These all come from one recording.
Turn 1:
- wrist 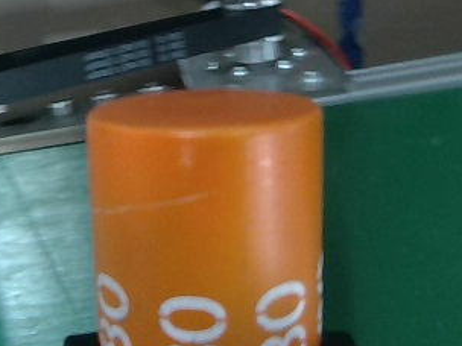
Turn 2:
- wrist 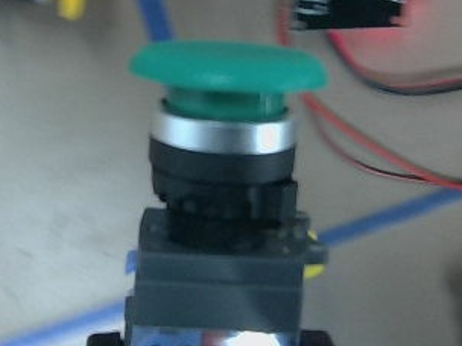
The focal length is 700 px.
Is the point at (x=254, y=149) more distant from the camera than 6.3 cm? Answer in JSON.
{"answer": true}
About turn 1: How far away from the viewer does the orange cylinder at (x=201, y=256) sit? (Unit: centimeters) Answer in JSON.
{"answer_cm": 12.5}
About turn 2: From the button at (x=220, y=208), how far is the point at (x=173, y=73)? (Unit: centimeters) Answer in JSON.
{"answer_cm": 2.6}
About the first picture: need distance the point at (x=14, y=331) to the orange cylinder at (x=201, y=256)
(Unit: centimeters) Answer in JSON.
{"answer_cm": 13.3}
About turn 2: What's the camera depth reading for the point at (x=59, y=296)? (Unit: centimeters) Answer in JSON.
{"answer_cm": 34.9}
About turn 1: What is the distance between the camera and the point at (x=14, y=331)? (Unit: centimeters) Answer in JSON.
{"answer_cm": 23.3}
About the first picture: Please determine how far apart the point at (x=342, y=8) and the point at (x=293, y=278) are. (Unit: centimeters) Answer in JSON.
{"answer_cm": 16.8}
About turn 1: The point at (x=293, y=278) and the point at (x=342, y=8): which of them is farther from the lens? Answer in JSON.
{"answer": "point at (x=342, y=8)"}
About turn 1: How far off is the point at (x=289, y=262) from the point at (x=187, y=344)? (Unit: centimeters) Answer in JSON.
{"answer_cm": 2.4}
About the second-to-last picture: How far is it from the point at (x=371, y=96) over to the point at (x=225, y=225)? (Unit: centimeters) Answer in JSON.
{"answer_cm": 10.6}
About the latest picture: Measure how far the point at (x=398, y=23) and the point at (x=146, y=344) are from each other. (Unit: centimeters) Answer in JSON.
{"answer_cm": 23.0}
